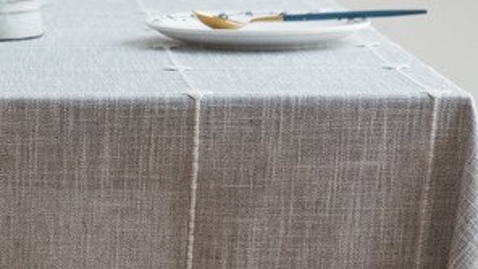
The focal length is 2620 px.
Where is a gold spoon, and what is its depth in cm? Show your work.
Pixel: (301, 16)
Edge pixels: (197, 20), (425, 12)
Size in pixels = sqrt((425 - 197)^2 + (20 - 12)^2) = 228 px
Real size ≈ 21.6 cm
Distance from the camera = focal length * real size / size in pixels = 2620 * 21.6 / 228 = 248.2 cm
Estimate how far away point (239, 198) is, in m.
2.215
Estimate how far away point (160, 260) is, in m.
2.228
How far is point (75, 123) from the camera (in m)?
2.211
